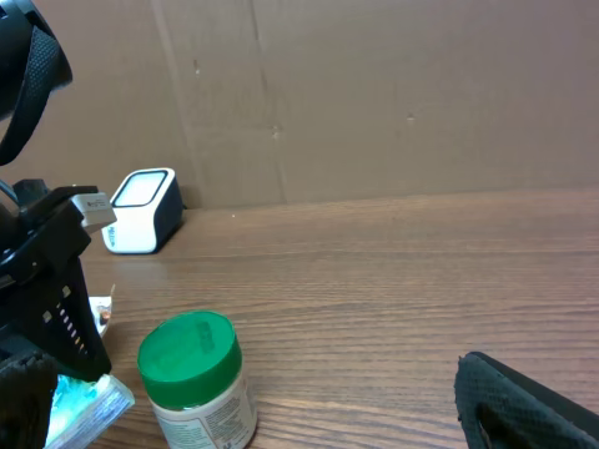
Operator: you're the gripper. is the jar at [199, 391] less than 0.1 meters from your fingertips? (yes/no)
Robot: no
